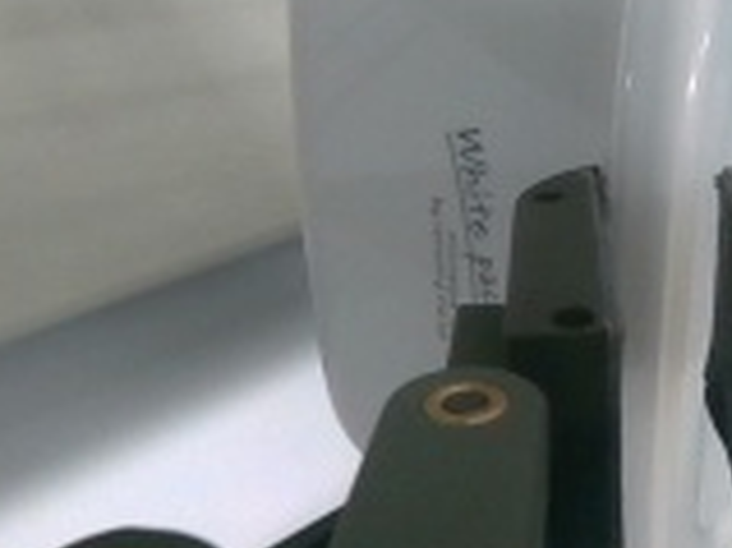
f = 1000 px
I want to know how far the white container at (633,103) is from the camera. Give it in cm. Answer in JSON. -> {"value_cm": 11.0}
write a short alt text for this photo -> gripper parts beside a pale object with sideways lettering
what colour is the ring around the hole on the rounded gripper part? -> gold or brass
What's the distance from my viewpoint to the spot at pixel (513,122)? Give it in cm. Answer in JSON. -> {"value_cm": 14.0}
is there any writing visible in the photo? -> yes, there is
